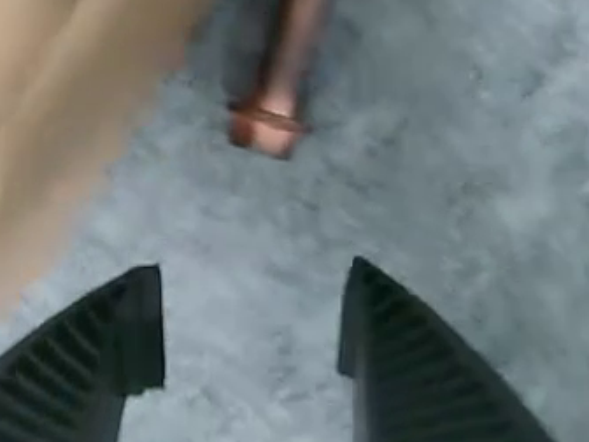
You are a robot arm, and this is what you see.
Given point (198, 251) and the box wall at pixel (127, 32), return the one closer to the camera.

the box wall at pixel (127, 32)

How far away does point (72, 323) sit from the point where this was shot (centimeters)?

11.3 cm

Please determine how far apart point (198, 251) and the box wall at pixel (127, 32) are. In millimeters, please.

71 mm

